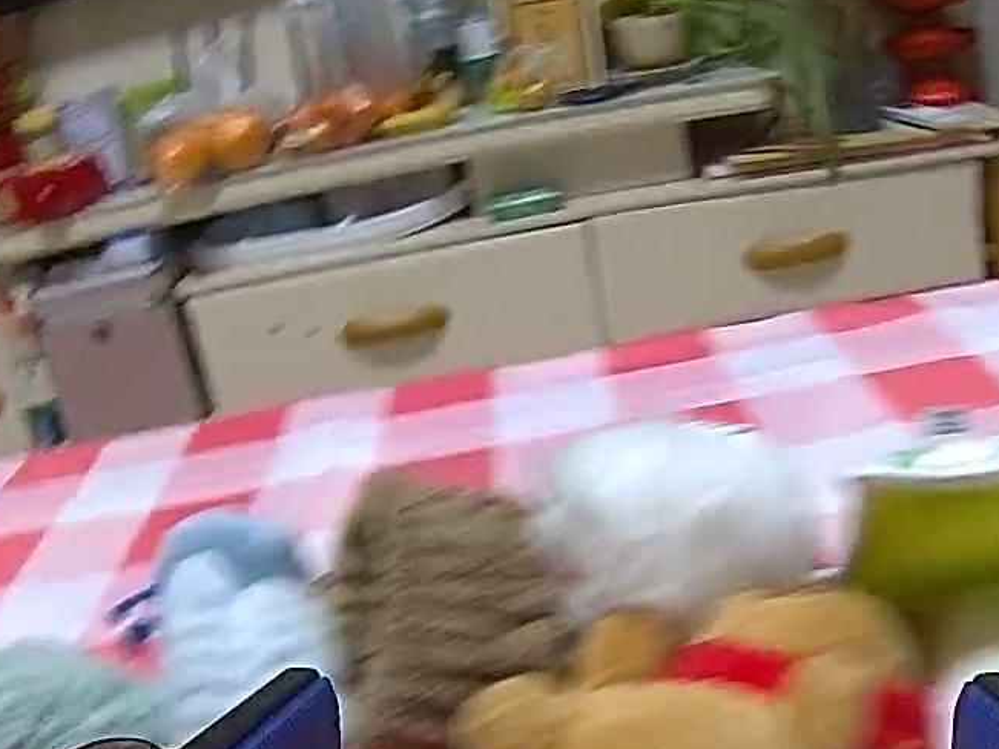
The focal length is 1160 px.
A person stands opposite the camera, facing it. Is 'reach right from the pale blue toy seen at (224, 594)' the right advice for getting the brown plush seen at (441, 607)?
no
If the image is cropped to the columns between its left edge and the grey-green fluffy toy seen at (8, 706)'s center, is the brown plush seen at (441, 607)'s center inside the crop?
no
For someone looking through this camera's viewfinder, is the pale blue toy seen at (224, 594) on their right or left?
left
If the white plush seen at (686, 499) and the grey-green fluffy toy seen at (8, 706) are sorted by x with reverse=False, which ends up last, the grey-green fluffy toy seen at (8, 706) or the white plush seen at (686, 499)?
the white plush
